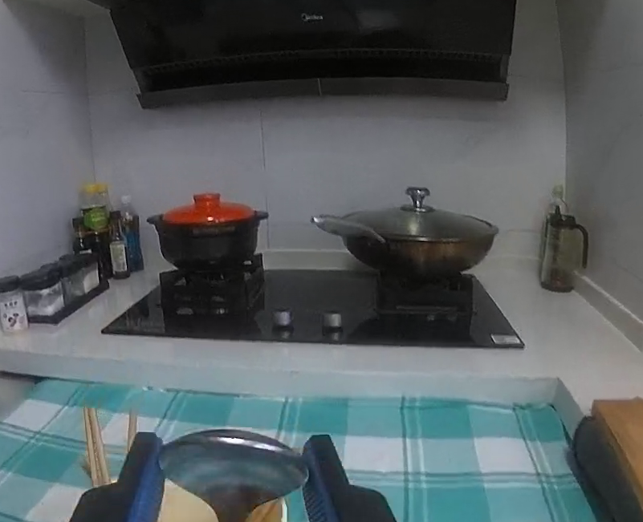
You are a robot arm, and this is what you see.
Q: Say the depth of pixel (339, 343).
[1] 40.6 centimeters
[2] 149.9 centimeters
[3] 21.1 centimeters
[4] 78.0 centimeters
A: [4] 78.0 centimeters
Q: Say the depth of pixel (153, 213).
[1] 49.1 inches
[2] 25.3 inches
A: [1] 49.1 inches
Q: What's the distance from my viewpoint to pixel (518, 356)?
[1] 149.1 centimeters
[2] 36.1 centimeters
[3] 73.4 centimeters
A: [3] 73.4 centimeters
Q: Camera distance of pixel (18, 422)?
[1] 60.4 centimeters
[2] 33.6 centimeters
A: [1] 60.4 centimeters
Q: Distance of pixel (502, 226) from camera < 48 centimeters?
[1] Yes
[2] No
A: [2] No
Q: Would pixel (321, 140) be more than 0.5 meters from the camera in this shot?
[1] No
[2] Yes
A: [2] Yes
